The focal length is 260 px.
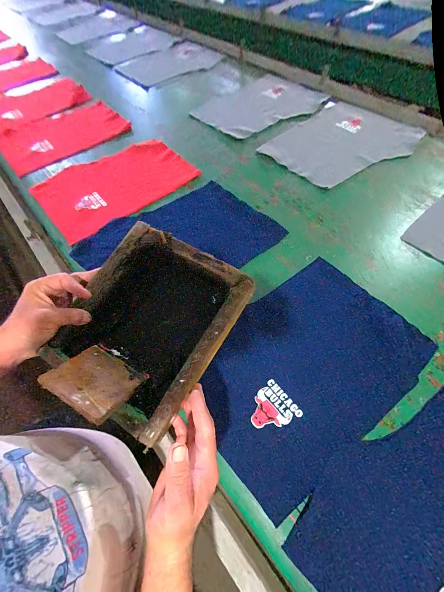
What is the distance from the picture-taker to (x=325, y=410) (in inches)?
18.95

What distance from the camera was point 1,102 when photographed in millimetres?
1099

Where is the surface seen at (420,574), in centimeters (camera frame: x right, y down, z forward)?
(28.2, 40.1, 35.9)

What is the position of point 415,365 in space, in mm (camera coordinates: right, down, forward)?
(376, 141, 523)

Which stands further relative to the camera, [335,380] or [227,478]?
[335,380]

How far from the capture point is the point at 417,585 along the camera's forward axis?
1.153 ft

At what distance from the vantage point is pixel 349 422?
18.50 inches

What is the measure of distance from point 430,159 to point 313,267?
565 millimetres

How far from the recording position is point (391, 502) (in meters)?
0.404

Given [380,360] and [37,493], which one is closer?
[37,493]

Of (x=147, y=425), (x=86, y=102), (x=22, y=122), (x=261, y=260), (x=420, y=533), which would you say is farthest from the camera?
(x=22, y=122)

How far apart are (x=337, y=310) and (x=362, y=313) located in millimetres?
53

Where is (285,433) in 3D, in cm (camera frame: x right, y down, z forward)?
(11.1, 25.0, 45.1)

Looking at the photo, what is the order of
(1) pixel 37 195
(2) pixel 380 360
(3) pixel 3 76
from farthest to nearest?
(3) pixel 3 76
(1) pixel 37 195
(2) pixel 380 360

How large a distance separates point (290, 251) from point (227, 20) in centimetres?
161.4

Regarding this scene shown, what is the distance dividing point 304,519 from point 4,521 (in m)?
0.402

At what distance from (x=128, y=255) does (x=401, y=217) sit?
0.708 metres

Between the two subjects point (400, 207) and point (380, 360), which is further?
point (400, 207)

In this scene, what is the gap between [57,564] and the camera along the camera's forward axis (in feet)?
0.680

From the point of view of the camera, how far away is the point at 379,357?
53.3cm

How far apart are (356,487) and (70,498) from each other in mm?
425

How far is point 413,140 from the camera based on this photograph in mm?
890

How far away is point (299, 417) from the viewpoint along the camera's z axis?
0.466 m
